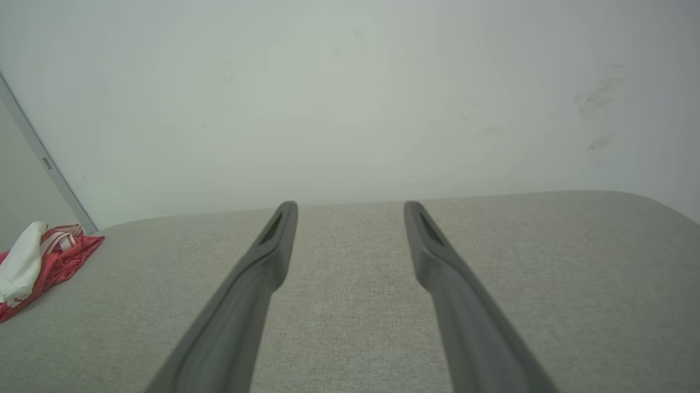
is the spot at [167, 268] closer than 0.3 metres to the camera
No
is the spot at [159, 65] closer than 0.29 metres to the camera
No
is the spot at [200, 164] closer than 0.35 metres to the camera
No
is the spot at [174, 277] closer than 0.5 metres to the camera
Yes
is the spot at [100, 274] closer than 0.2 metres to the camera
No
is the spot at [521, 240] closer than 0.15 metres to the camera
No
